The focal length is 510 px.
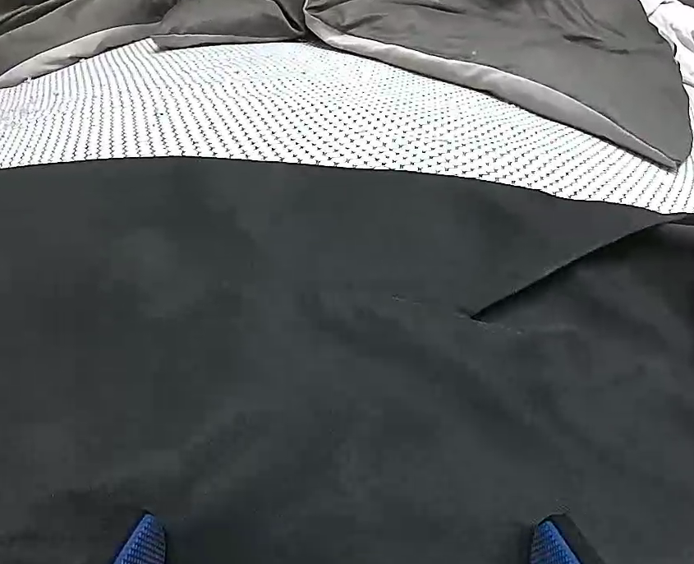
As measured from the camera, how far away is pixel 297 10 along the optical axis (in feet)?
2.134

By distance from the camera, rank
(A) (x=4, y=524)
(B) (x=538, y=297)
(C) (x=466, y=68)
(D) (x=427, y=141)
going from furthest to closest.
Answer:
1. (C) (x=466, y=68)
2. (D) (x=427, y=141)
3. (B) (x=538, y=297)
4. (A) (x=4, y=524)

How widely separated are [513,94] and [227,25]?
0.387 m

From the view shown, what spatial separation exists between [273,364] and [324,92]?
1.189 ft

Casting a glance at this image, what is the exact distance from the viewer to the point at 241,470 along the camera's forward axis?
12.0 cm

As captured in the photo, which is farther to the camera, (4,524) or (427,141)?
(427,141)

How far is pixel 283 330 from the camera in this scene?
0.160 metres

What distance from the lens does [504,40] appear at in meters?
0.579

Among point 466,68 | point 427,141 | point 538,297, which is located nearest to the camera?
point 538,297

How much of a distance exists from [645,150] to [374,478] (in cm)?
44.9

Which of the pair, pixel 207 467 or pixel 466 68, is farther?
pixel 466 68

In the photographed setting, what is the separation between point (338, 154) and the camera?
12.99 inches

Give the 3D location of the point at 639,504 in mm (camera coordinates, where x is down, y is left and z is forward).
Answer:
(57, -81, 112)

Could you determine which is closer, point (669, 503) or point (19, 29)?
point (669, 503)

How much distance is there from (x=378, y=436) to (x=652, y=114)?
0.566 metres

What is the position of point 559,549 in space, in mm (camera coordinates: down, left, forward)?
(53, -45, 88)

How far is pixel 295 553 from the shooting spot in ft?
0.334

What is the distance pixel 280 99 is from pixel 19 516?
1.289 feet

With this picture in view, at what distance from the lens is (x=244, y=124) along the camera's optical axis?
0.376 metres

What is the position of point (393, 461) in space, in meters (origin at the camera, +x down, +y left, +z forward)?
(0.045, -0.012, 0.123)

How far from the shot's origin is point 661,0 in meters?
1.224

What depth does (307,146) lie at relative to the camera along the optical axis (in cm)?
34.0

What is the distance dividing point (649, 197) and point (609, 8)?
823 mm
